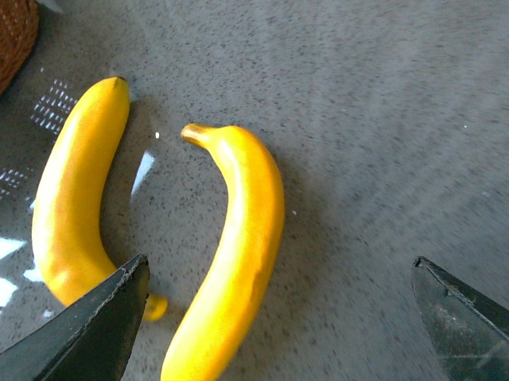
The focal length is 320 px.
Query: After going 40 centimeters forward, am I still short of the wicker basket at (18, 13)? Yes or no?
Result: No.
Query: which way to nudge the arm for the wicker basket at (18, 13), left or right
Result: Left.
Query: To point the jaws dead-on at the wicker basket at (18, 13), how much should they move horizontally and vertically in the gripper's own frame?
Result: Left 23.1 centimeters, up 6.9 centimeters.
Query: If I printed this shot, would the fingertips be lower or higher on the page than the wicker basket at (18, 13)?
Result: Lower.
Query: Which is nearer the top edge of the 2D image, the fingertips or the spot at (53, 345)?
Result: The fingertips.
